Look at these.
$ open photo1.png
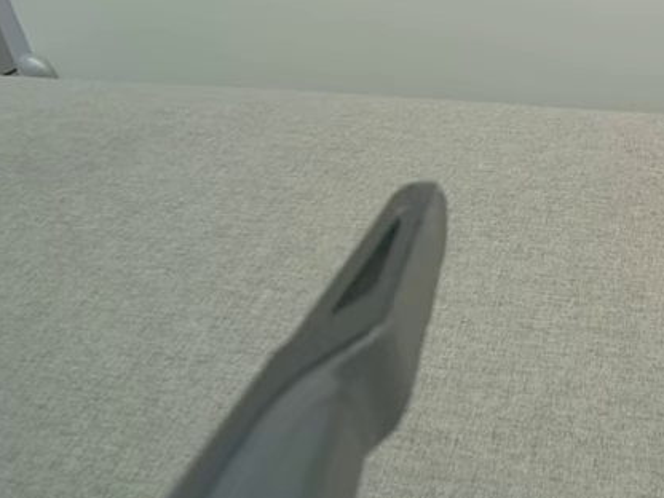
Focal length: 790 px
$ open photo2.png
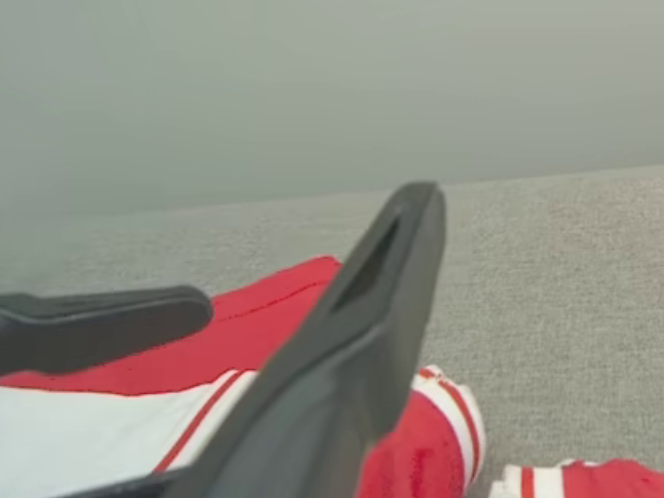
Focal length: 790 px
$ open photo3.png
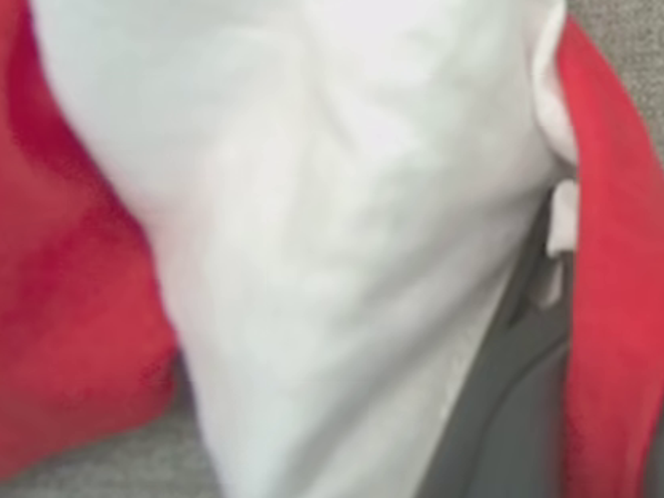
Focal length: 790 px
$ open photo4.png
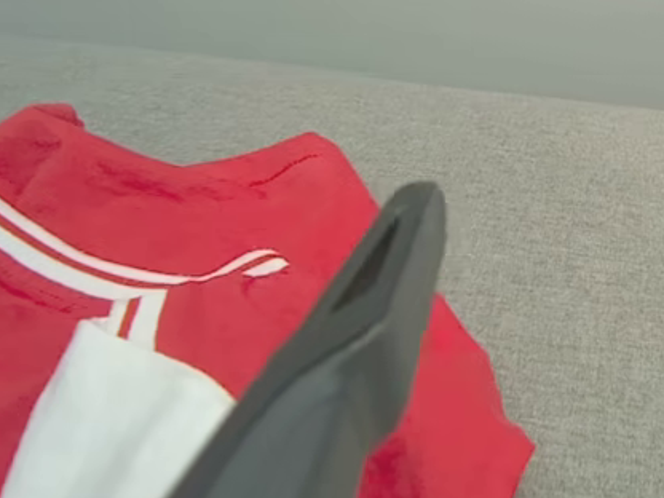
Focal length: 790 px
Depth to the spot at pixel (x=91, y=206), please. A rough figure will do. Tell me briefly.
Depth: 323 mm.
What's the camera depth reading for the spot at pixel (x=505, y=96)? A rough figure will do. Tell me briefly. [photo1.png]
Roughly 715 mm from the viewpoint.
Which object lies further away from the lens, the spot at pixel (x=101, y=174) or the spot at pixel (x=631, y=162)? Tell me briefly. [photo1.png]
The spot at pixel (x=101, y=174) is more distant.
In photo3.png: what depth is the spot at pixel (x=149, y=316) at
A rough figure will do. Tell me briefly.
The depth is 116 mm.
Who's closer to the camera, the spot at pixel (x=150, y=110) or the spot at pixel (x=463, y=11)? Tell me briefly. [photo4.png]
The closer one is the spot at pixel (x=150, y=110).
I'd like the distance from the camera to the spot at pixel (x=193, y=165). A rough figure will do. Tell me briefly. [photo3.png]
Roughly 96 mm.
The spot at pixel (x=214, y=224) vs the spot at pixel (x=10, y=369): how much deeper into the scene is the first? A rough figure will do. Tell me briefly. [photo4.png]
By about 61 mm.
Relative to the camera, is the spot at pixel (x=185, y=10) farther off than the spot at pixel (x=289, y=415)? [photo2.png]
Yes
